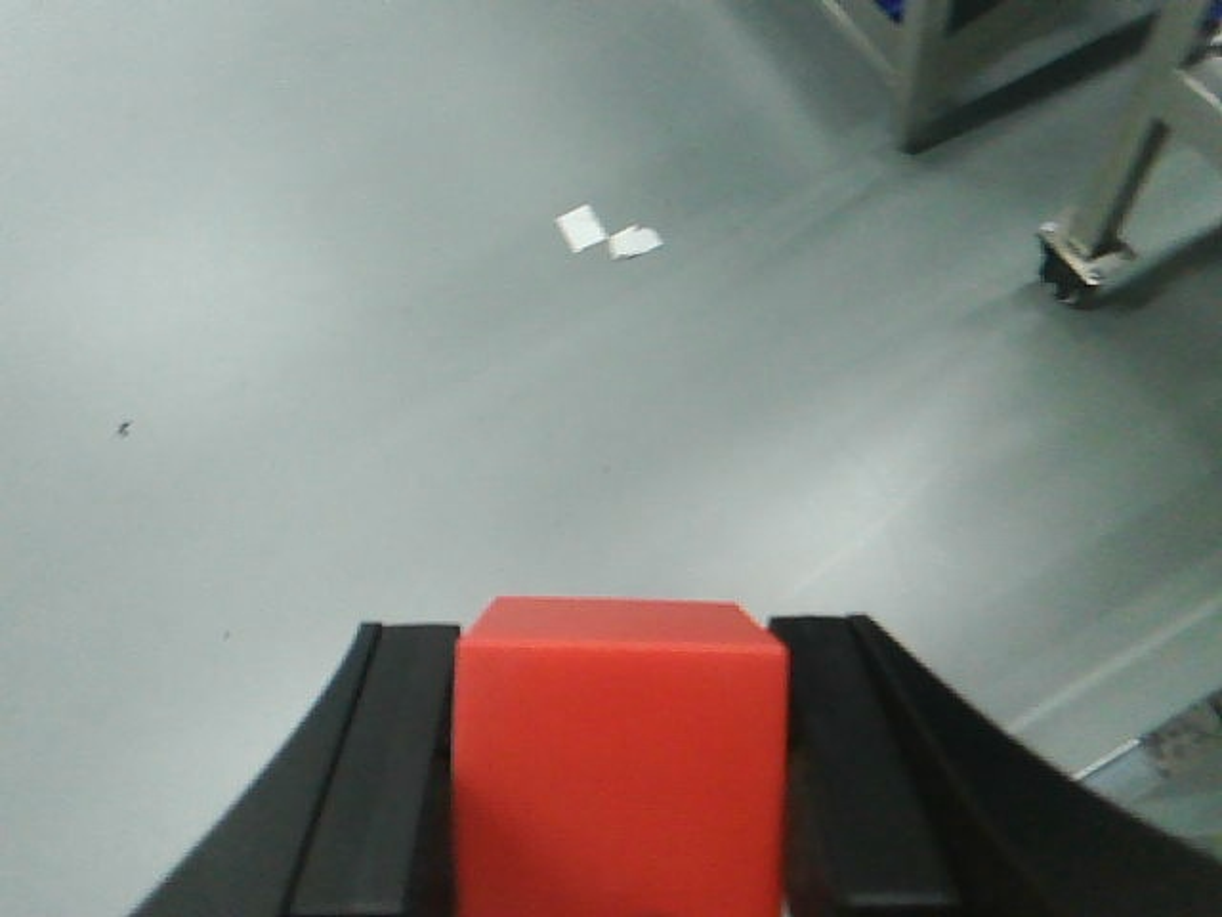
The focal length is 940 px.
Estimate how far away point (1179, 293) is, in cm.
107.0
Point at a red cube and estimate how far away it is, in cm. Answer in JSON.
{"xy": [621, 725], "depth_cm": 9.6}
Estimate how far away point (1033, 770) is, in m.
0.081
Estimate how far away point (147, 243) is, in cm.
150.9
